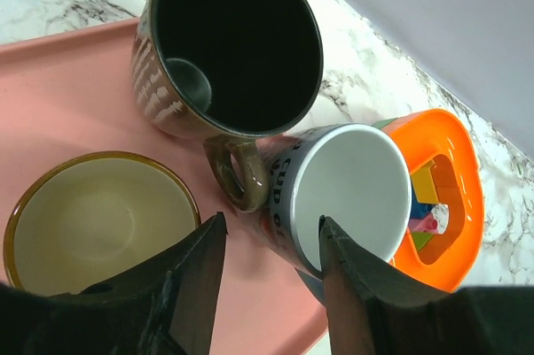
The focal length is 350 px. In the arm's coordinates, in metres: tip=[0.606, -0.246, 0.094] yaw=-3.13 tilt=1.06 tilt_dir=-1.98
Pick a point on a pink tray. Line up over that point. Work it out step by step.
Pink tray: at (67, 99)
Going straight down, the gripper lands at: (271, 224)
Offset right in the picture ≈ -0.071 m
Offset up in the picture ≈ 0.058 m
Picture right, in the arm's axes = (cos(yaw), sin(yaw)) = (cos(-3.13), sin(-3.13)) = (-1.000, -0.012)
Picture up, in the arm's axes = (-sin(yaw), cos(yaw)) = (0.012, -1.000)
Move = offset right × picture right + offset up × picture up = -0.071 × (-1.000, -0.012) + 0.058 × (0.012, -1.000) = (0.072, -0.057) m
Goal = tip + move = (0.606, -0.246) + (0.072, -0.057) = (0.678, -0.303) m
Length of the move = √(0.072² + (-0.057)²) = 0.092 m
Lined up to begin with (within 0.02 m)? 0.092 ≥ 0.02, so no
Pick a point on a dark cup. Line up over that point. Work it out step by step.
Dark cup: at (227, 53)
Going straight down, the gripper lands at: (271, 224)
Offset right in the picture ≈ -0.009 m
Offset up in the picture ≈ 0.081 m
Picture right, in the arm's axes = (cos(yaw), sin(yaw)) = (cos(-3.13), sin(-3.13)) = (-1.000, -0.012)
Picture up, in the arm's axes = (-sin(yaw), cos(yaw)) = (0.012, -1.000)
Move = offset right × picture right + offset up × picture up = -0.009 × (-1.000, -0.012) + 0.081 × (0.012, -1.000) = (0.010, -0.081) m
Goal = tip + move = (0.606, -0.246) + (0.010, -0.081) = (0.616, -0.327) m
Length of the move = √(0.010² + (-0.081)²) = 0.082 m
Lined up to begin with (within 0.02 m)? 0.082 ≥ 0.02, so no
